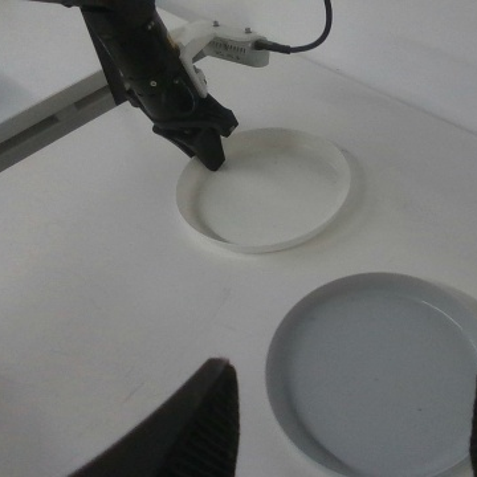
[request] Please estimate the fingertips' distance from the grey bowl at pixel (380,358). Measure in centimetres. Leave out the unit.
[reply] 38.7
